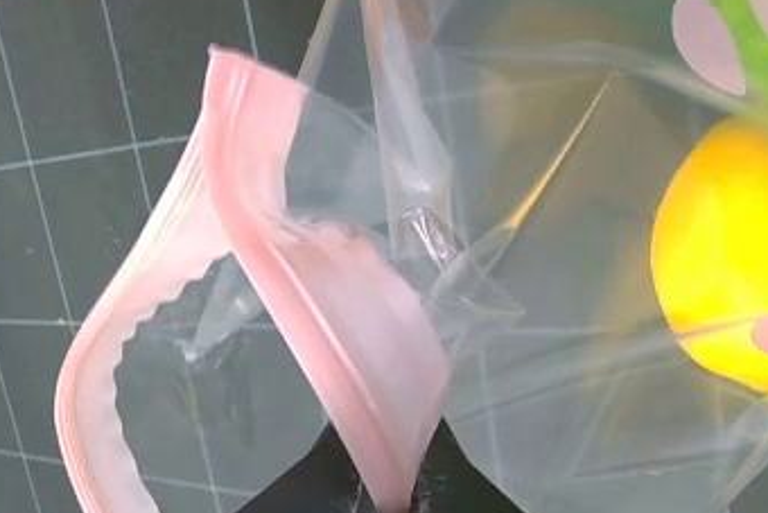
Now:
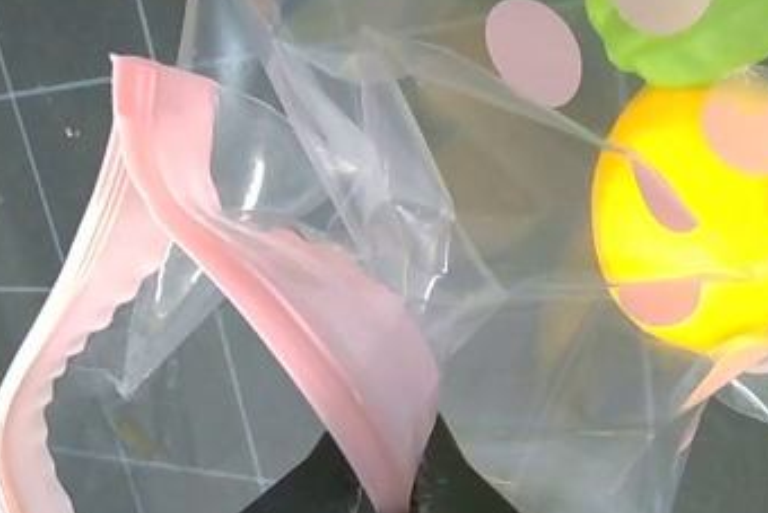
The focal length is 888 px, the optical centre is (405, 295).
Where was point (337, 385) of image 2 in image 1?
moved
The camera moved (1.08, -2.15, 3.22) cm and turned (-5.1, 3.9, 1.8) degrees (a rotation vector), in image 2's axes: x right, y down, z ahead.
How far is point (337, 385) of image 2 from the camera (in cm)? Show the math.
Same point in image 1: it moved, so can't triangulate
Depth by eye ≈ 11.1 cm
